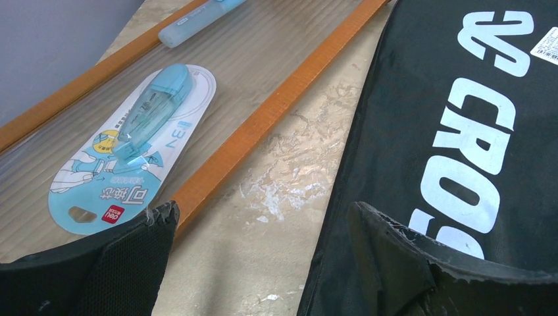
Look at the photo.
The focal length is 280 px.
Quick one: lateral offset from the jaws to the black cover at 470,182? Answer in a sentence.
Answer: For the fingers to line up with the black cover at 470,182, the hand should shift 139 mm to the right.
Forward distance along the gripper's axis, fingertips to the black cover at 470,182? Answer in a sentence.
Answer: Ignoring sideways offset, the black cover at 470,182 is ahead of the fingertips along the approach axis by 40 mm.
